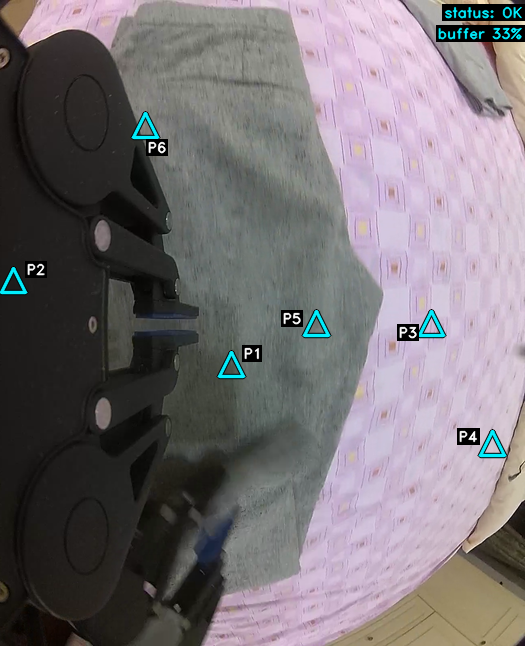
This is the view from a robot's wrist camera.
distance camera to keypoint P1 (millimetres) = 227
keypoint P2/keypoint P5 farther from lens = keypoint P5
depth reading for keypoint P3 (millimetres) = 329
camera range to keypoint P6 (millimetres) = 168
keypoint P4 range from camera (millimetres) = 481
